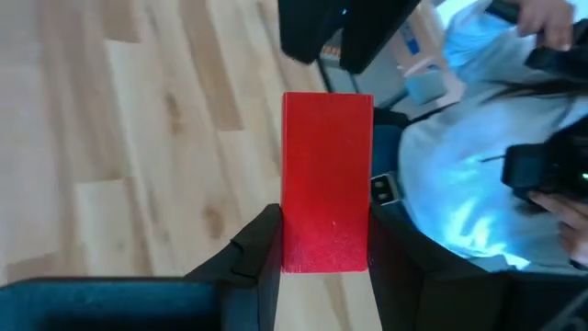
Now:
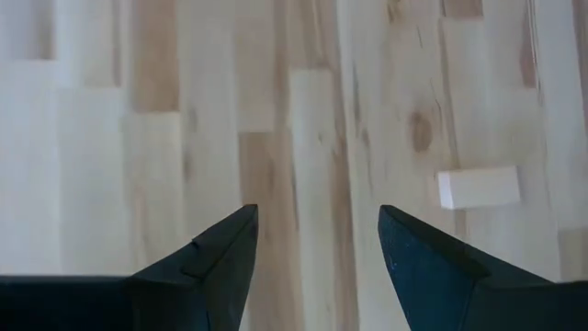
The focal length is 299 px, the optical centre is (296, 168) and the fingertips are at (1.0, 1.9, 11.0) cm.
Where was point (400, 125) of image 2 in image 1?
[196, 221]
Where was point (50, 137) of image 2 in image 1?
out of view
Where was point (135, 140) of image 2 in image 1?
out of view
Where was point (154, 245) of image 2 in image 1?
out of view
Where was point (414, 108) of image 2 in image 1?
[206, 205]
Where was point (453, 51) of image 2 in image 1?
[229, 155]
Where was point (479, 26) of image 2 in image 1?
[244, 136]
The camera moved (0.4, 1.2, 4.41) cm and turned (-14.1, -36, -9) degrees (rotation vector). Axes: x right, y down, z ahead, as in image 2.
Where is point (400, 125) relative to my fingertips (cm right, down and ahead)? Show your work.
Match in image 1: (196, 221)
Lens distortion: small
Corrected for the turn = (196, 221) rotated by (14.1, 36, 9) degrees = (390, 144)
Disparity in y = 144 − 125 = 19 px
Pixels from centre = 144 − 168 = -24 px
Depth = (focal length × move down − pixels from centre × move ahead) ÷ disparity = (299 × 1.2 − (-24) × 4.41) ÷ 19 = (358.8 − (-105.84)) ÷ 19 = 464.64 ÷ 19 = 24.5 cm
Right of the camera = (x − centre x) × depth ÷ focal length = (400 − 296) × 24.5 ÷ 299 = 8.5 cm
Down from the camera = (y − centre y) × depth ÷ focal length = (125 − 168) × 24.5 ÷ 299 = -3.5 cm
From the fingertips = (right, down, depth) − fingertips = (8.5, -3.5, 24.5) − (1.0, 1.9, 11.0) = (7.5, -5.4, 13.5) cm
Between the fingers? no
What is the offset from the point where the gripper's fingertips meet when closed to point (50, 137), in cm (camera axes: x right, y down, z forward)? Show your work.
Match in image 1: out of view, so can't triangulate
Estimated depth ≈ 22.4 cm
Right of the camera ≈ -18.6 cm
Down from the camera ≈ -2.3 cm
From the fingertips = (right, down, depth) − fingertips = (-18.6, -2.3, 22.4) − (1.0, 1.9, 11.0) = (-19.6, -4.2, 11.4) cm
Between the fingers? no
